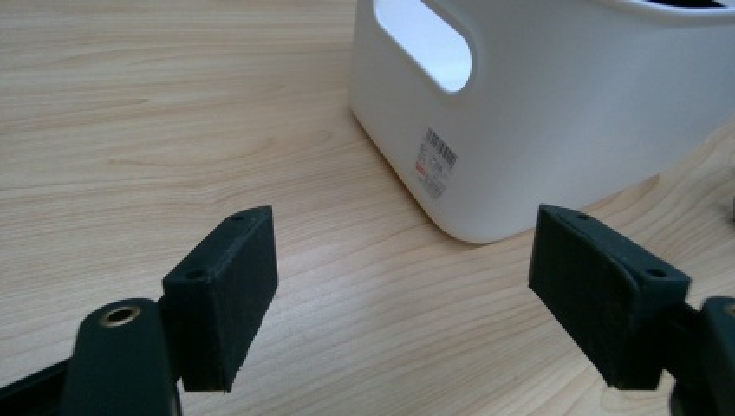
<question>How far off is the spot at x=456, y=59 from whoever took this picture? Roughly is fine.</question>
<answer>33 centimetres</answer>
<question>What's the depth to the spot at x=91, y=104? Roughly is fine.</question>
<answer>25 centimetres</answer>
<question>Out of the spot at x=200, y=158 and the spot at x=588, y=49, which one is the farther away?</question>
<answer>The spot at x=200, y=158</answer>
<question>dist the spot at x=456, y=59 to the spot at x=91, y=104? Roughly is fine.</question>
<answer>28 centimetres</answer>
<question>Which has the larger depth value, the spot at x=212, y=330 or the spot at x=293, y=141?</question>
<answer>The spot at x=293, y=141</answer>
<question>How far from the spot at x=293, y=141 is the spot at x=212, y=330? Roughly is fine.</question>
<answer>21 centimetres</answer>
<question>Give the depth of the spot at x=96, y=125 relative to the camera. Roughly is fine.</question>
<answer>24 centimetres</answer>
